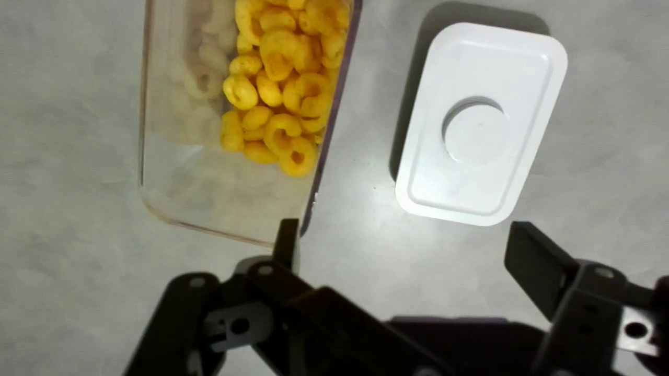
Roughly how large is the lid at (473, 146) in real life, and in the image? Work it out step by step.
Actual span ≈ 16.9 cm
Edges: (454, 220), (505, 29)
Apparent span = √((505 - 454)² + (220 - 29)²) = 198 px
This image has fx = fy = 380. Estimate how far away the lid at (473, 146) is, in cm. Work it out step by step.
Distance = focal length · actual span / apparent span = 380 · 16.9 / 198 = 32.4 cm
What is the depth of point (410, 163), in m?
0.339
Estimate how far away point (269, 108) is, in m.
0.321
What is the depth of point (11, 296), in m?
0.470
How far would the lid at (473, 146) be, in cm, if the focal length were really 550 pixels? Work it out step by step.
Distance = focal length · actual span / apparent span = 550 · 16.9 / 198 = 46.9 cm
